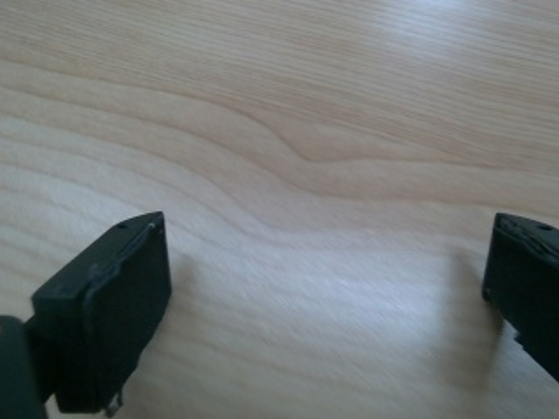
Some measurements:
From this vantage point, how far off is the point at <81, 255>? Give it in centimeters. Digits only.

7.1

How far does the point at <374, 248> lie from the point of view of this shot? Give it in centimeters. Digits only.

10.6

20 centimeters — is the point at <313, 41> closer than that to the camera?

yes

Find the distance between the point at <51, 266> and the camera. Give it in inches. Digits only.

4.2

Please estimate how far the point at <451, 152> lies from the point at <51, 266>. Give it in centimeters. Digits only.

12.3

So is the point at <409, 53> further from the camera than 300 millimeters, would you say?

no

